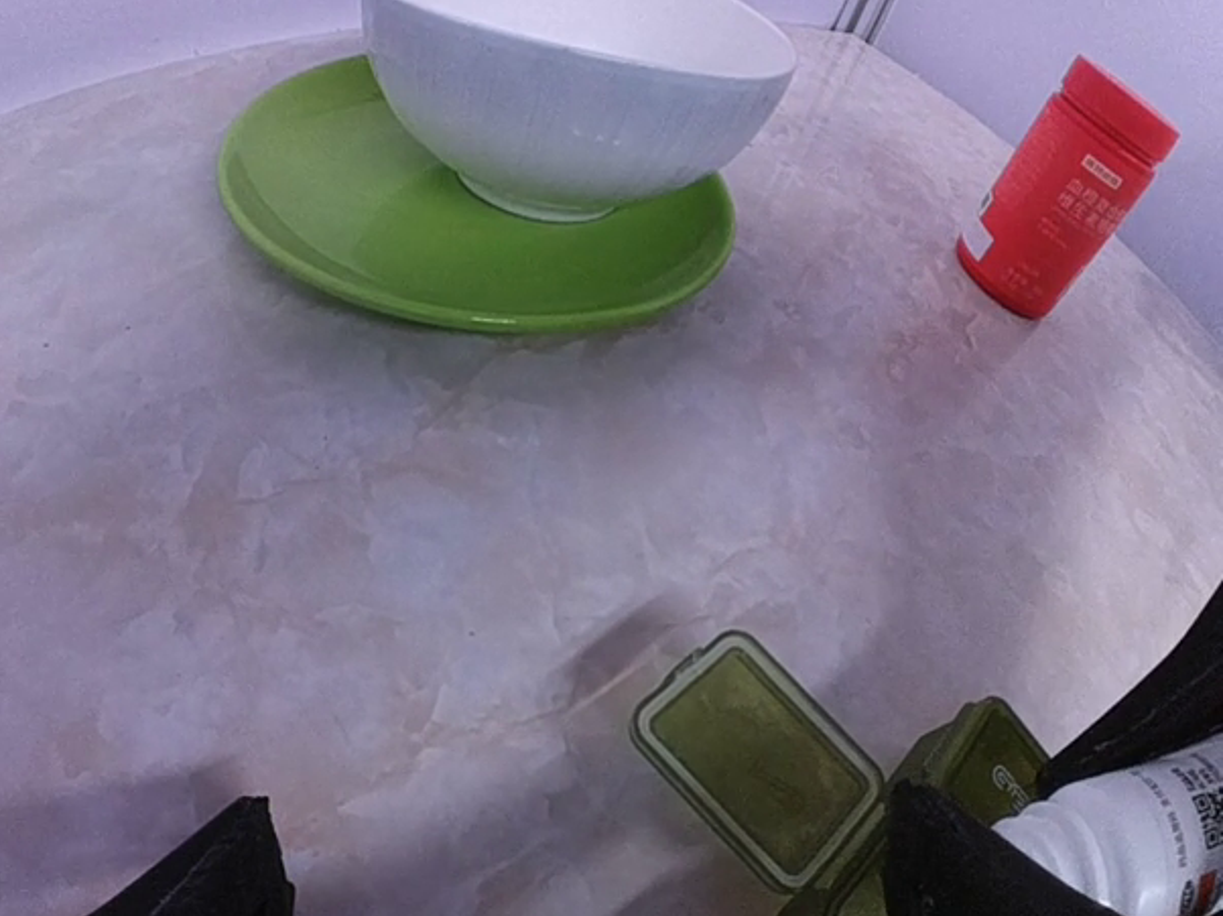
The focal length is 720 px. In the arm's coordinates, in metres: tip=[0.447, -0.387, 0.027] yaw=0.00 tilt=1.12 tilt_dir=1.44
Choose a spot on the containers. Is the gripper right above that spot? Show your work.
Containers: pixel (777, 768)
Where the gripper would land: (559, 855)
Gap right in the picture ~ 0.033 m
Gap up in the picture ~ 0.011 m
Picture right, in the arm's axes = (cos(yaw), sin(yaw)) = (cos(0.00), sin(0.00)) = (1.000, 0.000)
Picture up, in the arm's axes = (-sin(yaw), cos(yaw)) = (0.000, 1.000)
Move = gap right * picture right + gap up * picture up = 0.033 * (1.000, 0.000) + 0.011 * (0.000, 1.000) = (0.033, 0.011) m
Target = tip + move = (0.447, -0.387) + (0.033, 0.011) = (0.480, -0.376) m
Length of the move = sqrt(0.033**2 + 0.011**2) = 0.035 m
Lined up (within 0.02 m)? 0.035 >= 0.02, so no
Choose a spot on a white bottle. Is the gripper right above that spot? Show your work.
White bottle: pixel (1122, 839)
Where the gripper would land: (559, 855)
Gap right in the picture ~ 0.069 m
Gap up in the picture ~ -0.014 m (measured in the arm's xy plane; from this camera angle, the point appears above the landing spot)
Picture right, in the arm's axes = (cos(yaw), sin(yaw)) = (cos(0.00), sin(0.00)) = (1.000, 0.000)
Picture up, in the arm's axes = (-sin(yaw), cos(yaw)) = (0.000, 1.000)
Move = gap right * picture right + gap up * picture up = 0.069 * (1.000, 0.000) + (-0.014) * (0.000, 1.000) = (0.069, -0.014) m
Target = tip + move = (0.447, -0.387) + (0.069, -0.014) = (0.516, -0.401) m
Length of the move = sqrt(0.069**2 + (-0.014)**2) = 0.070 m
Lined up (within 0.02 m)? 0.070 >= 0.02, so no
